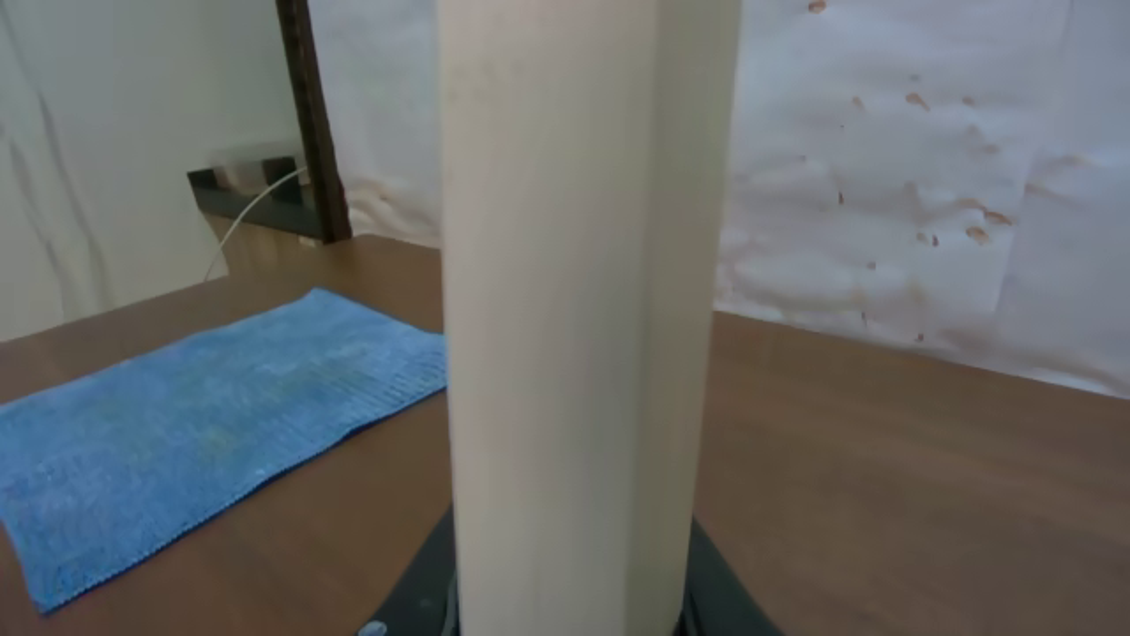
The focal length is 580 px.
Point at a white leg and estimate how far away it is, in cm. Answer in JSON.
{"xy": [590, 80], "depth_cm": 4.7}
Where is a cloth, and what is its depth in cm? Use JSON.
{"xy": [138, 447], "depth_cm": 40.9}
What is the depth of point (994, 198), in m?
0.379
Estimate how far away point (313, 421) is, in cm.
42.0
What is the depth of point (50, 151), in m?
1.311
